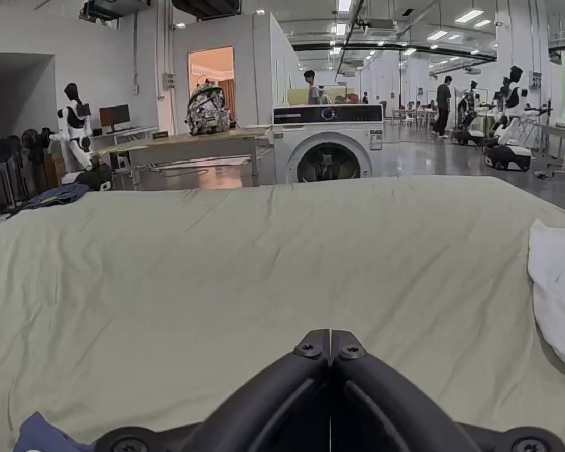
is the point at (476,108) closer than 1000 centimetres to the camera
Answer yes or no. yes
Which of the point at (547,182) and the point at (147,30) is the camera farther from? the point at (147,30)
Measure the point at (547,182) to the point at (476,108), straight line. 341 centimetres
